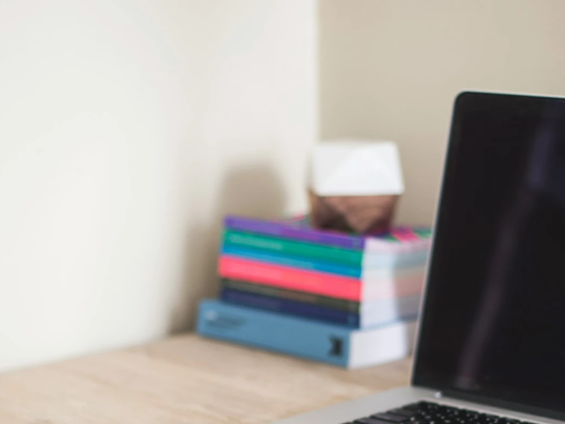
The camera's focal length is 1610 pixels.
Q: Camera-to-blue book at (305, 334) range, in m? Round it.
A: 1.3
